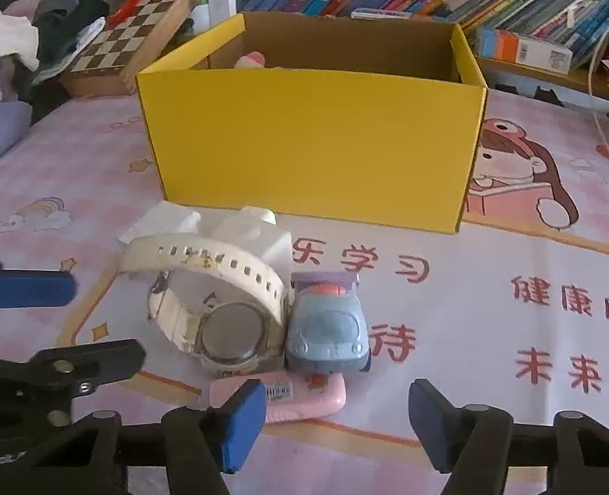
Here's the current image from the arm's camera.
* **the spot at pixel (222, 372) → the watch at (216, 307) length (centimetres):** 4.0
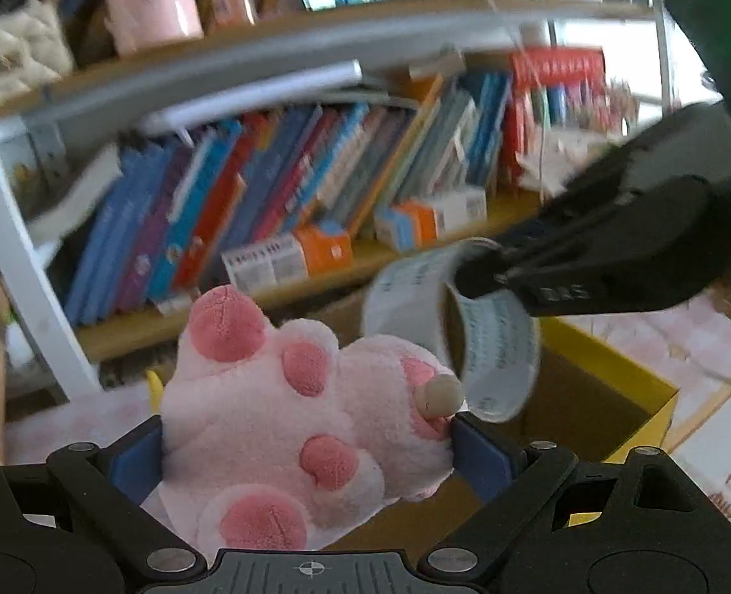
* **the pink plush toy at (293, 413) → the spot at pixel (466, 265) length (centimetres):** 12.2
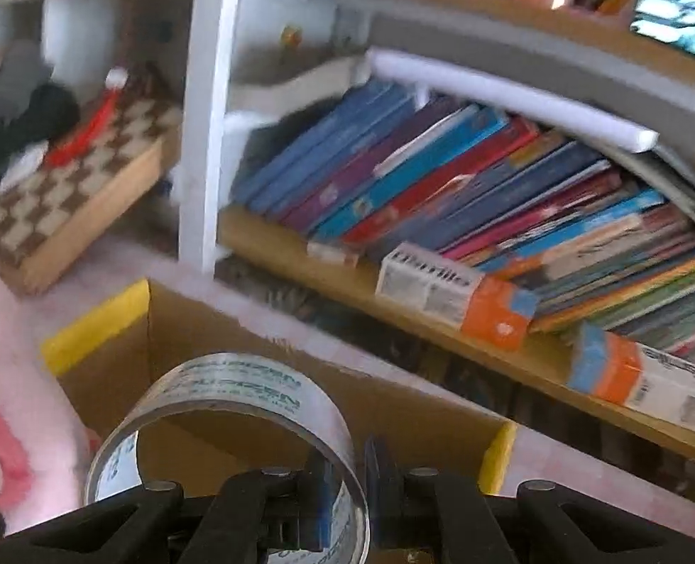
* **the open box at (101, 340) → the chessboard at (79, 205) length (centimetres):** 25.8
